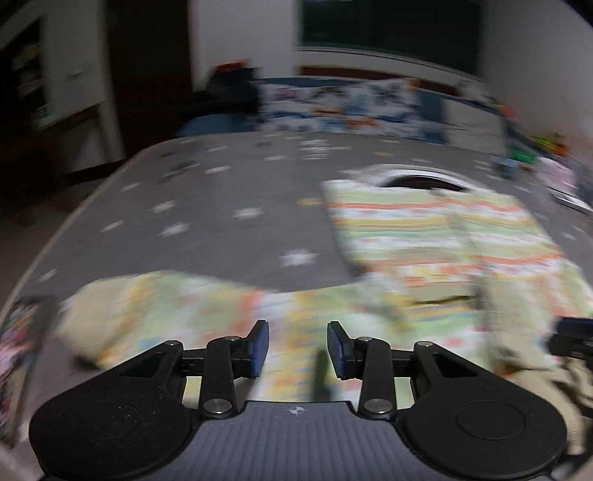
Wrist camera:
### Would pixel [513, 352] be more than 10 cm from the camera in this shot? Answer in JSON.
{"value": true}

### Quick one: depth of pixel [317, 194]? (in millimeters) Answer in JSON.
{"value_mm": 360}

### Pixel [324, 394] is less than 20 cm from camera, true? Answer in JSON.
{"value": true}

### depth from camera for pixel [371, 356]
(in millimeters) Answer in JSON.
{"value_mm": 89}

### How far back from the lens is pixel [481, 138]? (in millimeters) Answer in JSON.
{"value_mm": 1701}

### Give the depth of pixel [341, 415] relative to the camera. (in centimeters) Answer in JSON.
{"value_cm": 5.7}

